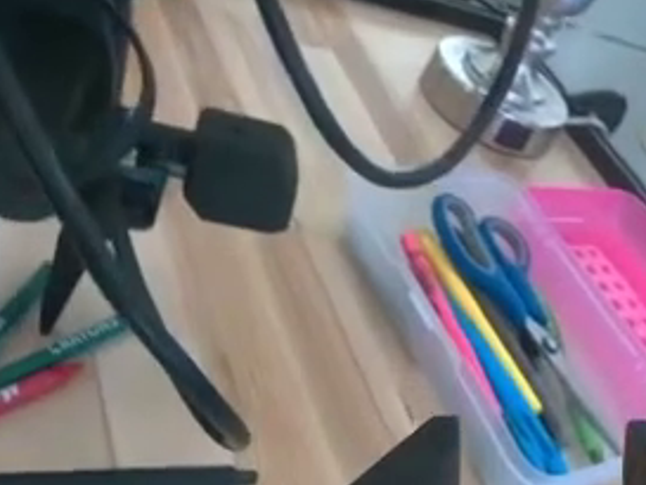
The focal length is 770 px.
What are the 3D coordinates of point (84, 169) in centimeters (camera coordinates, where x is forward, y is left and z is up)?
(27.0, 7.5, 2.3)

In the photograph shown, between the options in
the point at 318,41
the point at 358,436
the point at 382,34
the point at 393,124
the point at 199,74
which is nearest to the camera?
the point at 358,436

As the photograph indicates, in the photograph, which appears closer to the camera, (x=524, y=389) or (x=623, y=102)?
(x=524, y=389)

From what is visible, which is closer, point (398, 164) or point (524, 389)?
point (524, 389)

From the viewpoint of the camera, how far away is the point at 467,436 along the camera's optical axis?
0.365 meters

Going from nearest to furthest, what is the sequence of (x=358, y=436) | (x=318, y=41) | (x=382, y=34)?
(x=358, y=436)
(x=318, y=41)
(x=382, y=34)

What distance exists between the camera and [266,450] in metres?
0.330

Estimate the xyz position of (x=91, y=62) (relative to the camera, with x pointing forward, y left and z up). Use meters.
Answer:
(0.249, 0.066, 0.052)

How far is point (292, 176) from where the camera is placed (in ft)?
1.009

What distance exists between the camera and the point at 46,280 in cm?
35.9

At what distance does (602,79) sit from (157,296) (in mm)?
3572

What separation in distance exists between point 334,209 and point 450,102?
0.640 feet

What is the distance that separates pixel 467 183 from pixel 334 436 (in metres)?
0.215

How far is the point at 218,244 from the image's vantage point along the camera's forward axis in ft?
1.369

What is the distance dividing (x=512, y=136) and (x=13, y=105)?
0.454m

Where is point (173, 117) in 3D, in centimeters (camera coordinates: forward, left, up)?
(48.7, 8.4, 7.3)

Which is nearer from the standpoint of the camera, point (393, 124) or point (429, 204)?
point (429, 204)

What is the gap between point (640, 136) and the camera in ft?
10.622

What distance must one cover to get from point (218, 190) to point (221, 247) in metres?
0.117

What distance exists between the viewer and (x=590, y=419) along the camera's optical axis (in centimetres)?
39.1

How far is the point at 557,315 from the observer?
1.489 ft

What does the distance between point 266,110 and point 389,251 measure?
16.8cm

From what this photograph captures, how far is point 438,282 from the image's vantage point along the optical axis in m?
0.427
